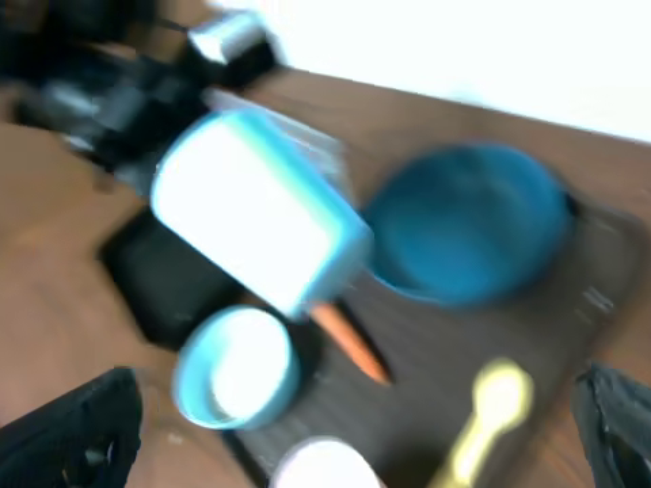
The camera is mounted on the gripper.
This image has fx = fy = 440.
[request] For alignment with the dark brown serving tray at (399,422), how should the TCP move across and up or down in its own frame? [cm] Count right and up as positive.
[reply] (4.3, -23.1)
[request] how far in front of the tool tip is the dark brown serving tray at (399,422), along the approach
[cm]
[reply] 21.2
